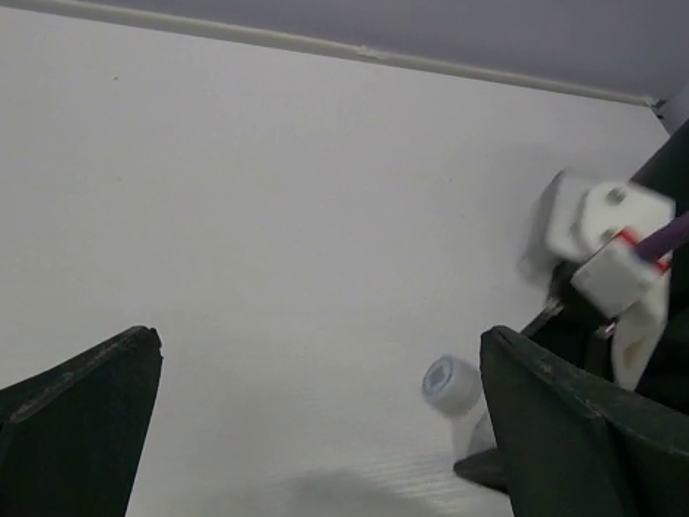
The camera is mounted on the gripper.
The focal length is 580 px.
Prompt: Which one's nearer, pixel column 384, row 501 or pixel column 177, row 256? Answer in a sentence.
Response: I'd say pixel column 384, row 501.

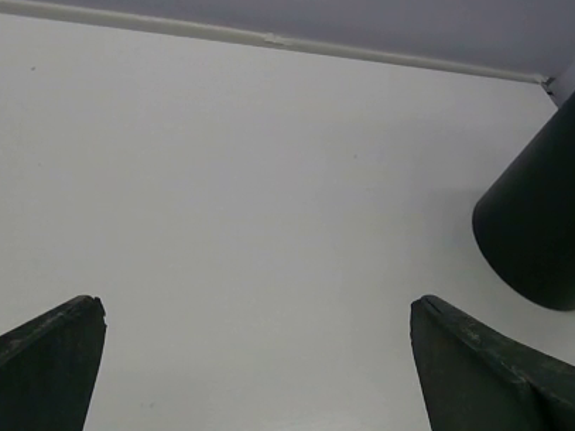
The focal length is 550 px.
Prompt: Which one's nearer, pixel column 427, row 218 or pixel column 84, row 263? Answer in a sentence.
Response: I'd say pixel column 84, row 263.

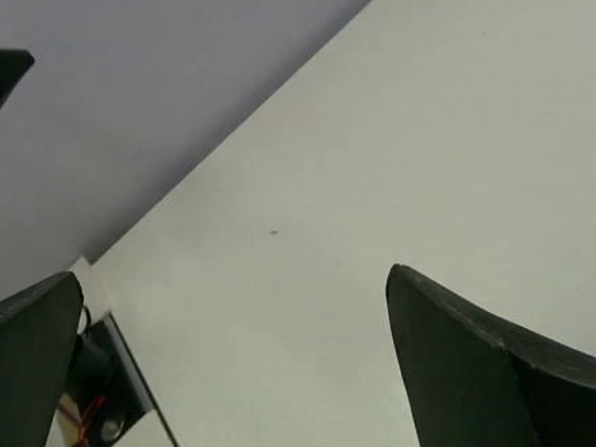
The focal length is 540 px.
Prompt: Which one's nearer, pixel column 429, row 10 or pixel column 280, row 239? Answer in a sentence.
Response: I'd say pixel column 280, row 239.

